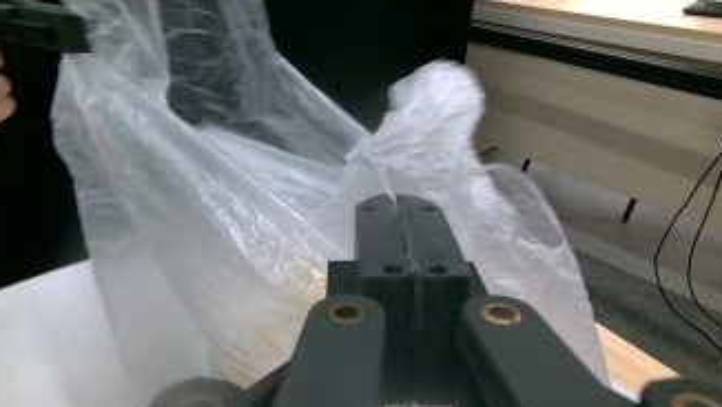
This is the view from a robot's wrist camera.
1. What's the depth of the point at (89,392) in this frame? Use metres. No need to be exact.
0.4 m
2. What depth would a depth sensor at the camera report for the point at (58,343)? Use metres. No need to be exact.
0.5 m
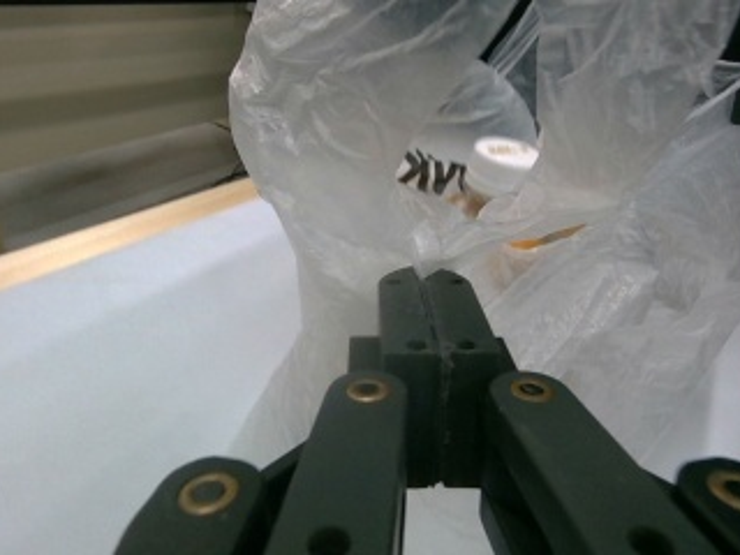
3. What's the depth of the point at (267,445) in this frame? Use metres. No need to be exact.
0.3 m
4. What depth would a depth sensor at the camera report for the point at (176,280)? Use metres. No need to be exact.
0.4 m
